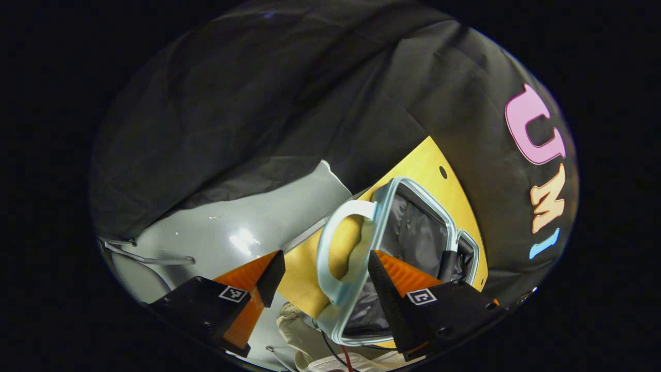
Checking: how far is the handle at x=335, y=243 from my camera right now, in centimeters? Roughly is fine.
21 cm

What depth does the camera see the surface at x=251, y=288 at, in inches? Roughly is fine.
3 in

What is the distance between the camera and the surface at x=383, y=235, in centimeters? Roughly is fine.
22 cm

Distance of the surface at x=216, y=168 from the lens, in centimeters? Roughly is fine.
49 cm

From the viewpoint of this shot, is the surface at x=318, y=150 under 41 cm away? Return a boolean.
false

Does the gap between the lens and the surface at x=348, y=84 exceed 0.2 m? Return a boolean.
true

